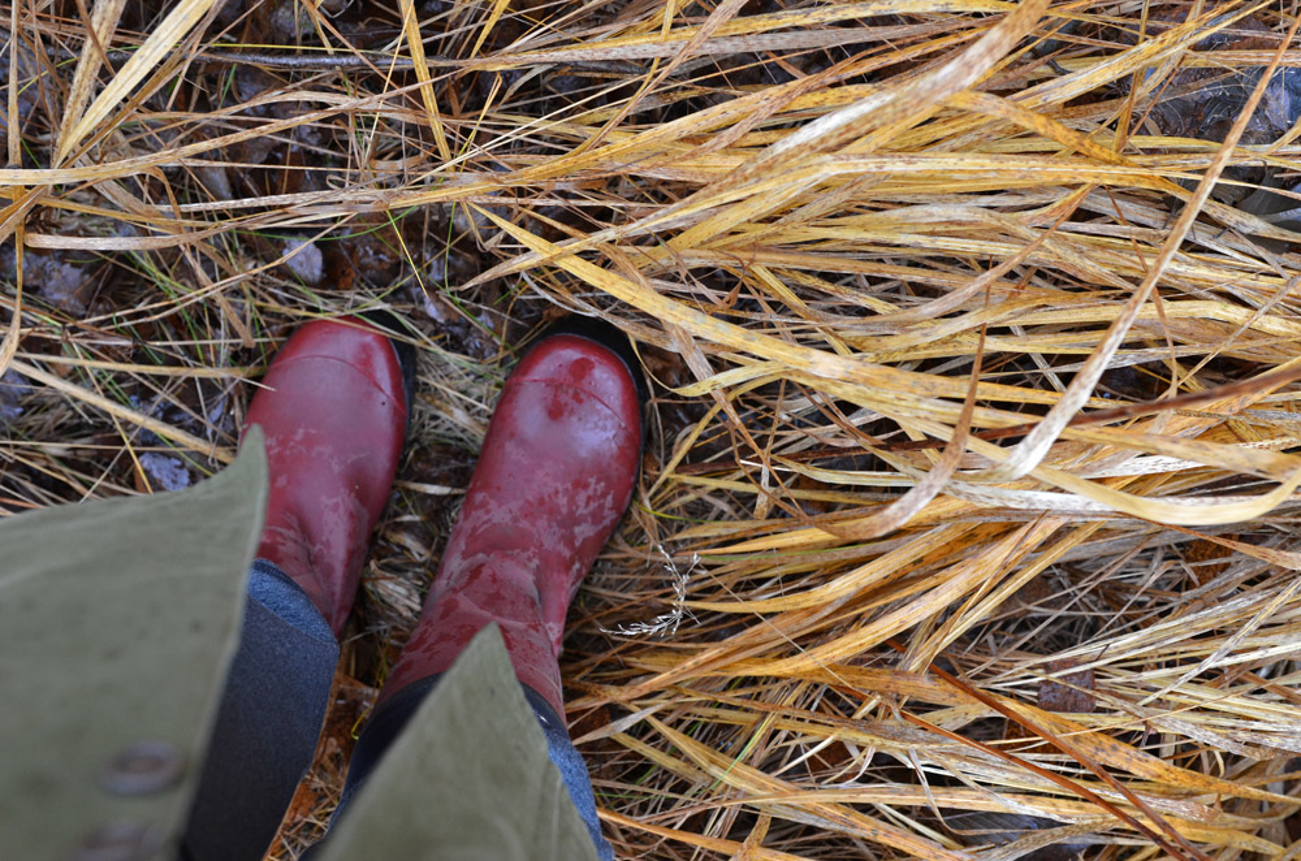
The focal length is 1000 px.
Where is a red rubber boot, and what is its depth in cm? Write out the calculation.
Position in the image: (535, 514)
Opposite edges: (387, 699), (603, 345)
Size in the image = √((603 − 387)² + (699 − 345)²) = 415 px
Actual size ≈ 25.0 cm
Depth = focal length × actual size ÷ size in the image = 1000 × 25.0 ÷ 415 = 60.2 cm
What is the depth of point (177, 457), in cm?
60.7
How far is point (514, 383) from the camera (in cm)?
61.1
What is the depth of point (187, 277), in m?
0.591
